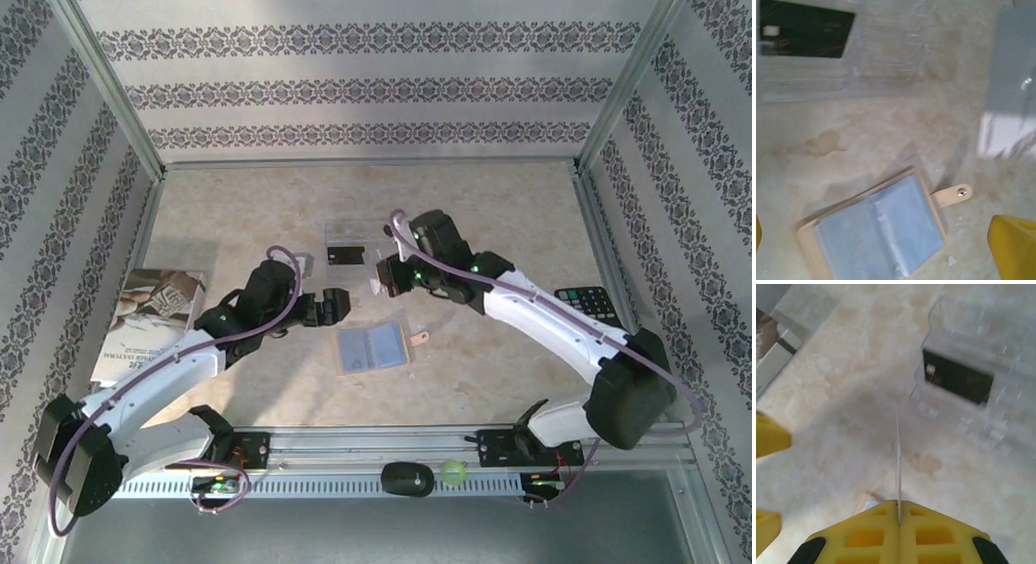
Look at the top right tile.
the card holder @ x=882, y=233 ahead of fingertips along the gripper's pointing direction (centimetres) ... 10.7
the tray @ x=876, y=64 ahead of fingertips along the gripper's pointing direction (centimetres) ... 25.8
